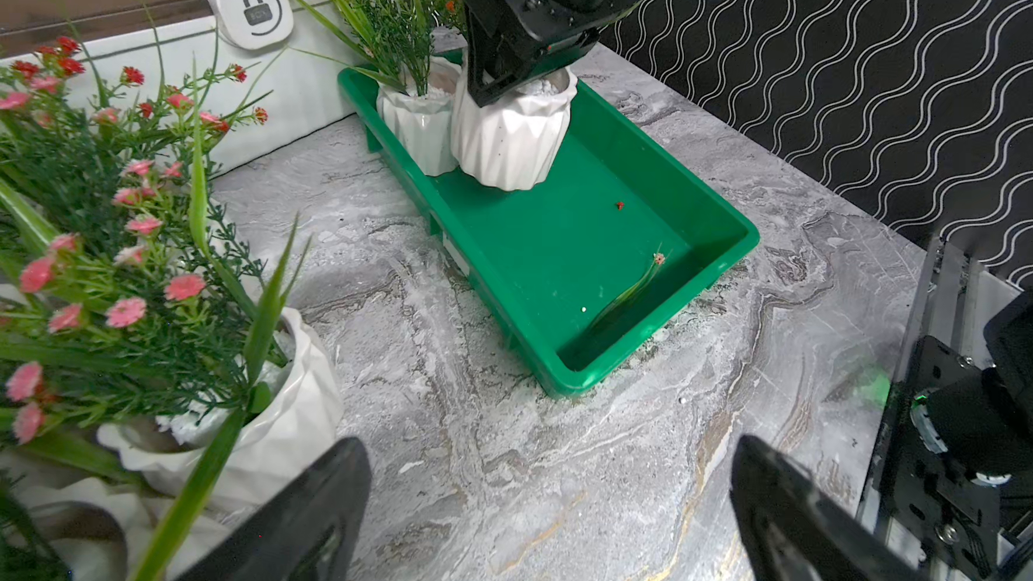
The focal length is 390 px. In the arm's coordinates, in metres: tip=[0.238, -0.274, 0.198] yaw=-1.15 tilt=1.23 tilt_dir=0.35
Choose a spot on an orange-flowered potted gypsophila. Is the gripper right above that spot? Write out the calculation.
Orange-flowered potted gypsophila: pixel (142, 349)
Going straight down, the gripper lands at: (489, 565)
Error right in the image ≈ -0.149 m
Error up in the image ≈ 0.047 m
Image right, in the arm's axes = (cos(yaw), sin(yaw)) = (cos(-1.15), sin(-1.15)) = (0.408, -0.913)
Image up, in the arm's axes = (-sin(yaw), cos(yaw)) = (0.913, 0.408)
Move = error right × image right + error up × image up = -0.149 × (0.408, -0.913) + 0.047 × (0.913, 0.408) = (-0.018, 0.155) m
Target = tip + move = (0.238, -0.274) + (-0.018, 0.155) = (0.220, -0.119) m
Distance to move = √((-0.018)² + 0.155²) = 0.156 m
Lined up (within 0.02 m)? 0.156 ≥ 0.02, so no
